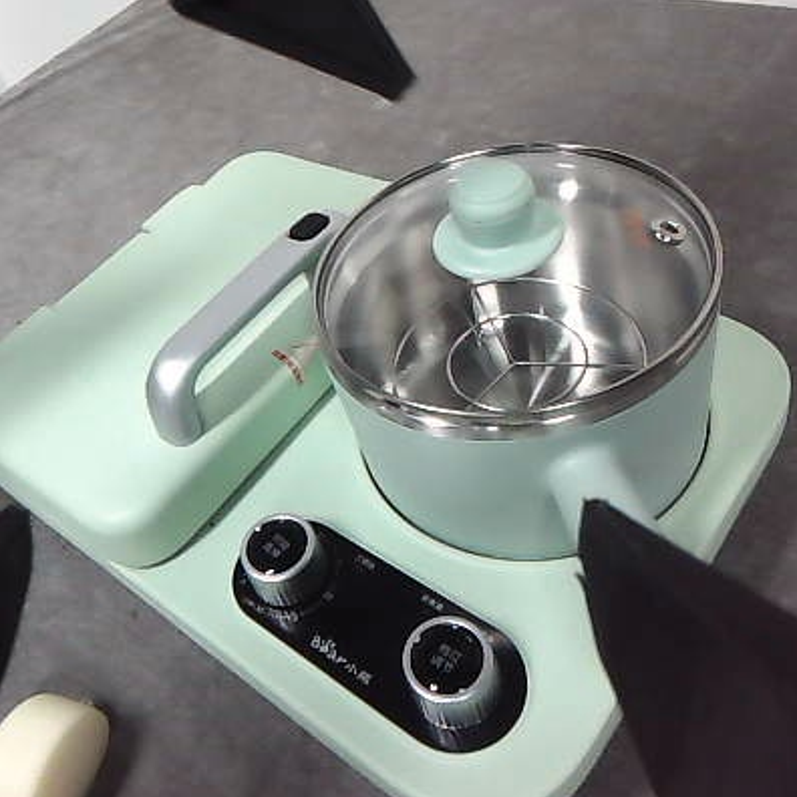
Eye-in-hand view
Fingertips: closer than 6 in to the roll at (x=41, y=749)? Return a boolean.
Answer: False
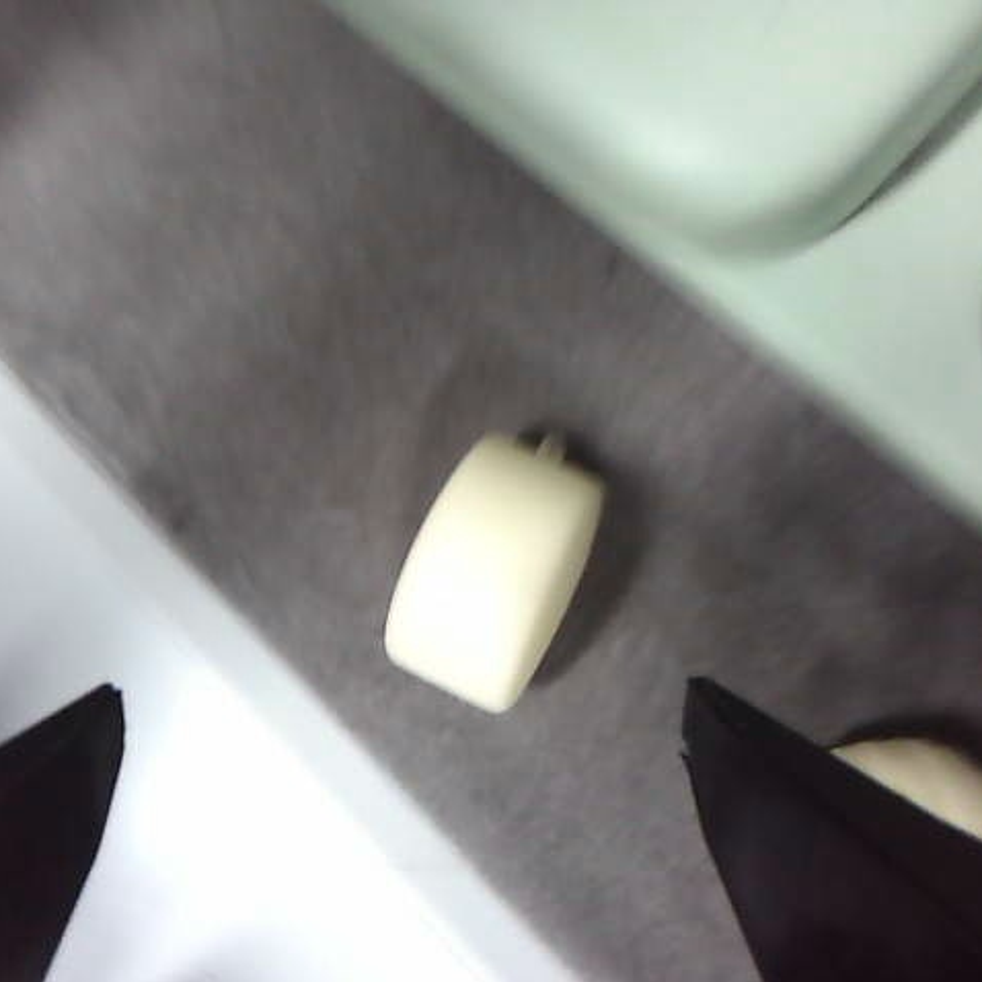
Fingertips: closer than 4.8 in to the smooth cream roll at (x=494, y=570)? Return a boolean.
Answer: True
